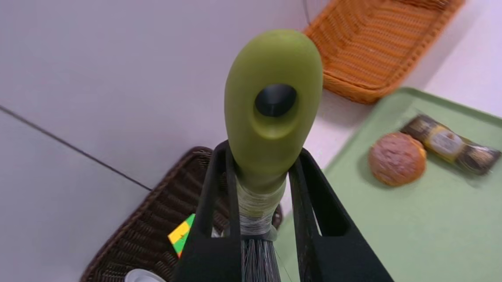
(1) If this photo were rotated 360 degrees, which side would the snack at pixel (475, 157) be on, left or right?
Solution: right
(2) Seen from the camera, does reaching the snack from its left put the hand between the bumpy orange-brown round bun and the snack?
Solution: yes
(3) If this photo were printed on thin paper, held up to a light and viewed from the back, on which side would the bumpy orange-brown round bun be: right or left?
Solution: left
